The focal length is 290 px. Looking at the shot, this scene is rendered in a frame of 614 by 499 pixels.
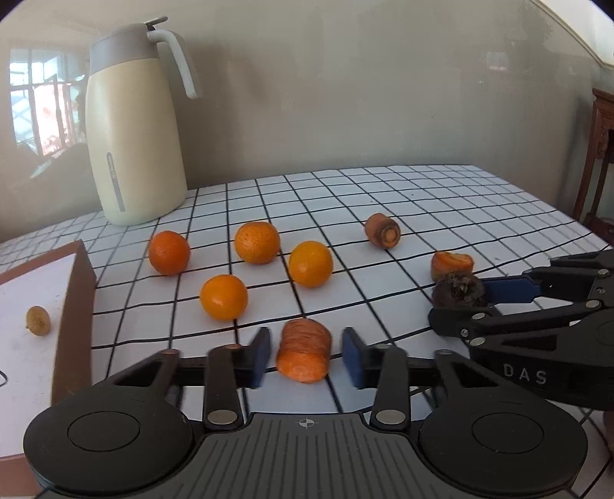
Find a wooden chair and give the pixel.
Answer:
(600,128)

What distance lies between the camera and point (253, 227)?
0.238 metres

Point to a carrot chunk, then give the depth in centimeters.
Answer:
(304, 350), 14.3 centimeters

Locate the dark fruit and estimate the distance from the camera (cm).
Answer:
(458, 288), 17.1 cm

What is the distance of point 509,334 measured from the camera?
0.098m

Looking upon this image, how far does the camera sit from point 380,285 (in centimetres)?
22.3

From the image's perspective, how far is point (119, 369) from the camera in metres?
0.154

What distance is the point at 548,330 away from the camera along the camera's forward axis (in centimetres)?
8.4

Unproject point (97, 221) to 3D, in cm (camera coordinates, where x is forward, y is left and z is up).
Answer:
(36.2, 32.9, 6.9)

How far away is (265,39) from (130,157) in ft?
0.954

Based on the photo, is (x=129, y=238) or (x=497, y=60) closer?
(x=129, y=238)

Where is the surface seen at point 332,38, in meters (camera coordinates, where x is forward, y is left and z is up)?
(0.381, -0.045, 0.391)

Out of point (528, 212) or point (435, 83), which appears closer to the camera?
point (528, 212)

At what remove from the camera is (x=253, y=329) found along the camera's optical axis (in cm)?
18.8

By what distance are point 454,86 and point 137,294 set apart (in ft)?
2.185

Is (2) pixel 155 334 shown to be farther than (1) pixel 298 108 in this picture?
No

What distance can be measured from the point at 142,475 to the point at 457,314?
0.554 ft

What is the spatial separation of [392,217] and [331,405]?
24.3 centimetres

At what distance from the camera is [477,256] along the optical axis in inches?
9.85

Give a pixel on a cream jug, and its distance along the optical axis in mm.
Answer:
(134,126), 275 mm

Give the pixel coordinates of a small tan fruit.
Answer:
(37, 321)

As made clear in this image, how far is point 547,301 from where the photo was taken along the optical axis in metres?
0.187
